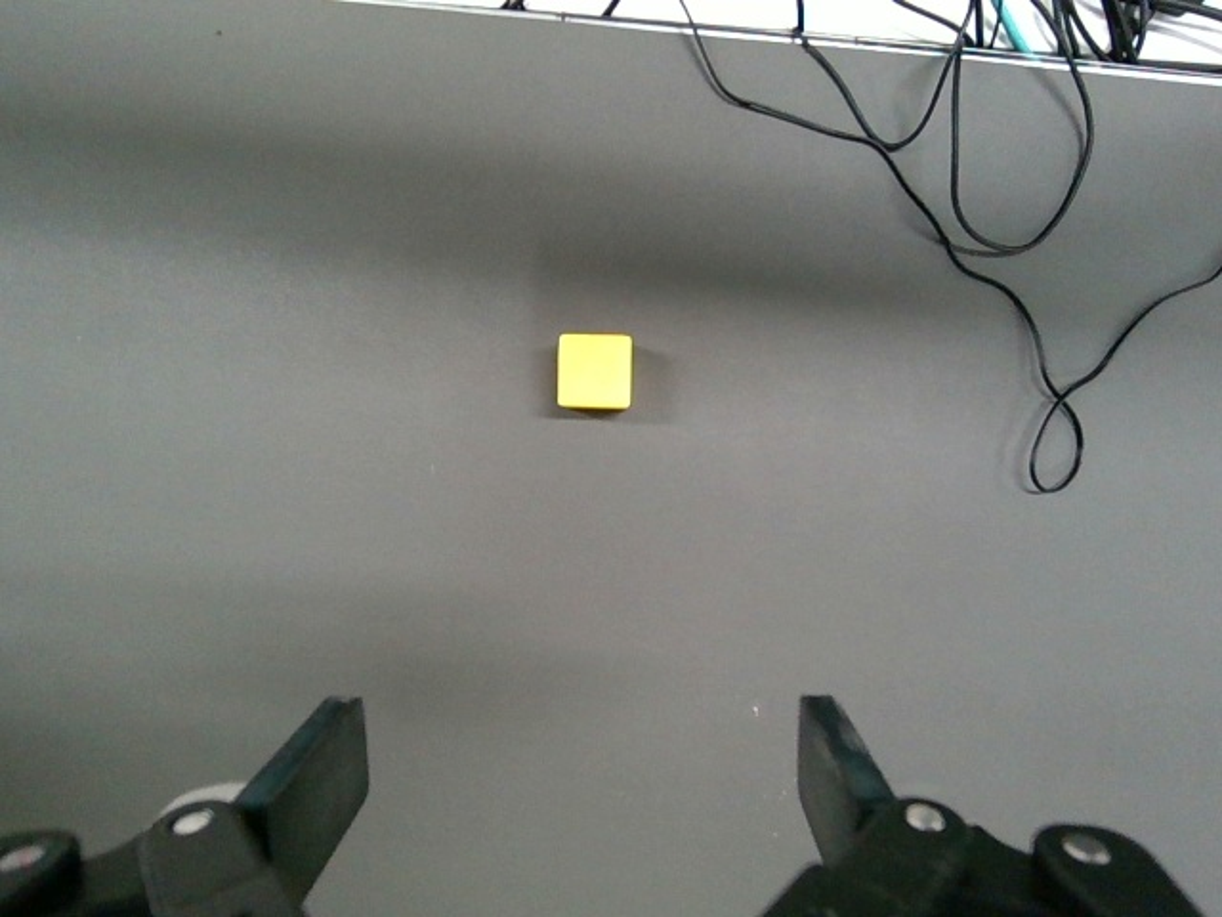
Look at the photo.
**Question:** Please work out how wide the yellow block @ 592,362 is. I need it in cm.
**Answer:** About 5.0 cm across.

